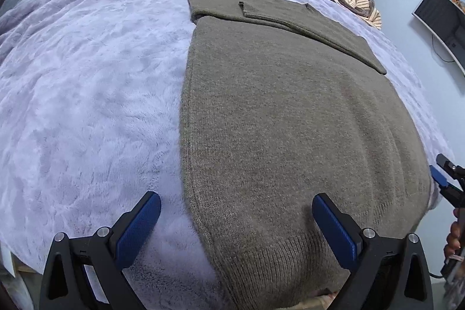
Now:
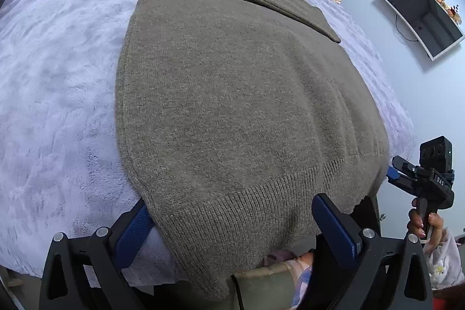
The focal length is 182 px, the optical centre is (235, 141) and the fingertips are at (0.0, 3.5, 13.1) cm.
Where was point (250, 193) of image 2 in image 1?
[309, 237]
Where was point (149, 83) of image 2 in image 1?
[216, 123]
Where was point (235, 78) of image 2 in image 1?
[298, 122]
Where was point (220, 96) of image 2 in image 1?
[285, 141]
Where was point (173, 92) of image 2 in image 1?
[241, 134]
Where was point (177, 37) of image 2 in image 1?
[239, 74]
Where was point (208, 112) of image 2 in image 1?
[274, 157]
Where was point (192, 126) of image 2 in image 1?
[260, 170]
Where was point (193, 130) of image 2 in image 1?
[261, 175]
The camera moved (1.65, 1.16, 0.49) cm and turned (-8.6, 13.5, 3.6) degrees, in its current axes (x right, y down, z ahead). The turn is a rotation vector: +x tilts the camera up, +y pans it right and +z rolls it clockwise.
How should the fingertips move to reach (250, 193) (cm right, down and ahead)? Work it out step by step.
Match in image 1: (309, 237)
Lens distortion: too large to triangulate
Depth ≈ 11.4 cm
Right of the camera ≈ 1.0 cm
Down from the camera ≈ 3.4 cm
Offset = (right, down, depth) - fingertips = (1.0, 3.4, 11.4) - (0.0, 3.5, 13.1) = (1.0, -0.1, -1.7) cm
Between the fingers? yes
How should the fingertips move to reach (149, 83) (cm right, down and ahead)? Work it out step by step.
Match in image 1: (216, 123)
Lens distortion: too large to triangulate
Depth ≈ 11.5 cm
Right of the camera ≈ -6.2 cm
Down from the camera ≈ -4.1 cm
Offset = (right, down, depth) - fingertips = (-6.2, -4.1, 11.5) - (0.0, 3.5, 13.1) = (-6.2, -7.6, -1.6) cm
Between the fingers? no
